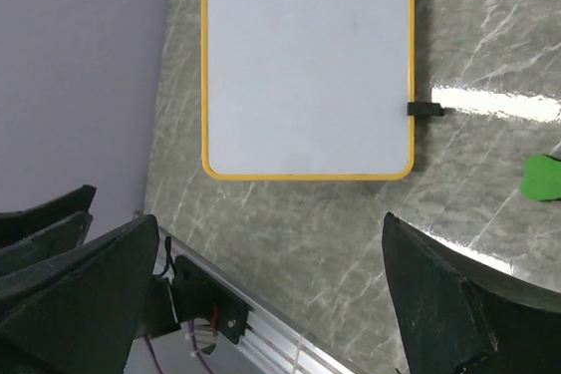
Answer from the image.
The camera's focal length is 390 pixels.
Do you need to move left to be aligned with the whiteboard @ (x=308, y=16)? Write 1 for yes and 0 for no.

0

In which lateral direction, left or right, does the green eraser sit relative to the gripper?

right

gripper pushed 8in where it points... still short of the green eraser? Write 1 for yes and 0 for no.

0

I want to know how far the whiteboard is from the camera.

15.0in

